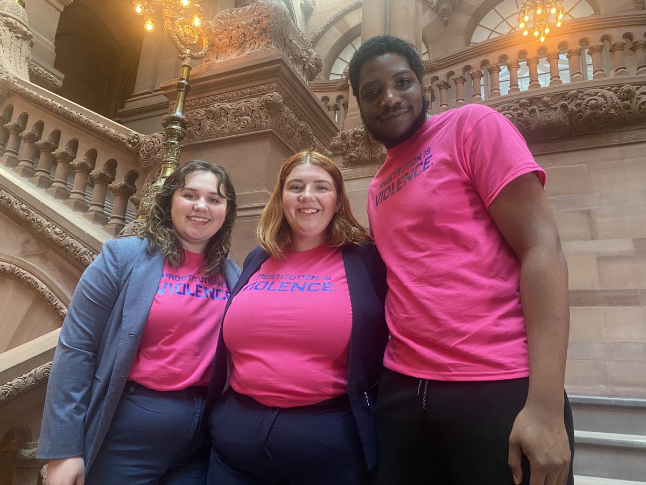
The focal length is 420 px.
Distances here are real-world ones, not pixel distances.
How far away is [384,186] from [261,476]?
42.5 inches

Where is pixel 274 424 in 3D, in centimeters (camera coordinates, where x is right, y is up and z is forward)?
(-16, -60, 138)

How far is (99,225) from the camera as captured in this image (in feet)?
15.0

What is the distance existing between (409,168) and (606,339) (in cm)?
441

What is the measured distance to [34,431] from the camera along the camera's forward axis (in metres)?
2.62

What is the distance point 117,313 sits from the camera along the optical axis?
1659mm

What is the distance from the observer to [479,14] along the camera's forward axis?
1280cm

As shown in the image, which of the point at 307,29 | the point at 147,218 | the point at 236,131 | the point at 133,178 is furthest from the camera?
the point at 307,29

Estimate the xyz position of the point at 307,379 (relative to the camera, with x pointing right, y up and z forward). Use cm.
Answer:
(-5, -46, 140)

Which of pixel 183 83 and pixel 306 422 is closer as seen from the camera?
pixel 306 422

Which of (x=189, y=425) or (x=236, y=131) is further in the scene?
(x=236, y=131)

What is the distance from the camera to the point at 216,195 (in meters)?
1.94

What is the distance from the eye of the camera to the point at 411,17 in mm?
6957

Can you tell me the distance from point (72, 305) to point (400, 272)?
50.6 inches

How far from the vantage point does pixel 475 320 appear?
1.10 meters

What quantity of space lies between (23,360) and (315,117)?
3055 mm

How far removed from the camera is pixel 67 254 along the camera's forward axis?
4.48 metres

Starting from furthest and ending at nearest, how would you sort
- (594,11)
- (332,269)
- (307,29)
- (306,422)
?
(307,29) > (594,11) > (332,269) > (306,422)

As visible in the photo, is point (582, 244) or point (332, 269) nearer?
point (332, 269)

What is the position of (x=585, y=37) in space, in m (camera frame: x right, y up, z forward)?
(3.85, 2.99, 6.14)

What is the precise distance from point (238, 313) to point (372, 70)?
3.28 ft

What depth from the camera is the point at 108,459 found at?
5.03 ft

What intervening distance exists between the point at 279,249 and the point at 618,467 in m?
2.42
